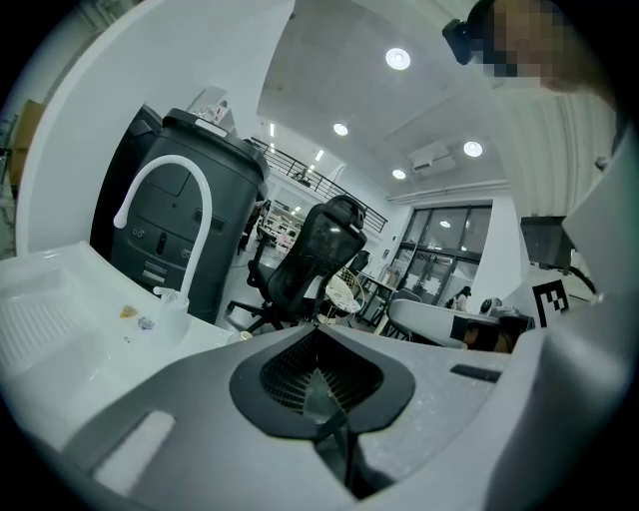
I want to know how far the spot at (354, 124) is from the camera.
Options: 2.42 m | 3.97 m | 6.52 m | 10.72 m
3.97 m

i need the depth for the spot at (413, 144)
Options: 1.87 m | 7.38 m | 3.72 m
3.72 m

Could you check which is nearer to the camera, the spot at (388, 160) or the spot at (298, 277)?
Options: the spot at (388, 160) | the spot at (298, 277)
the spot at (298, 277)

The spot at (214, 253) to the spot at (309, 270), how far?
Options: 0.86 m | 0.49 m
0.49 m

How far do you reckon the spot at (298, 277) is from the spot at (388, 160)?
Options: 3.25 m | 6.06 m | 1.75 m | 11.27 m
6.06 m

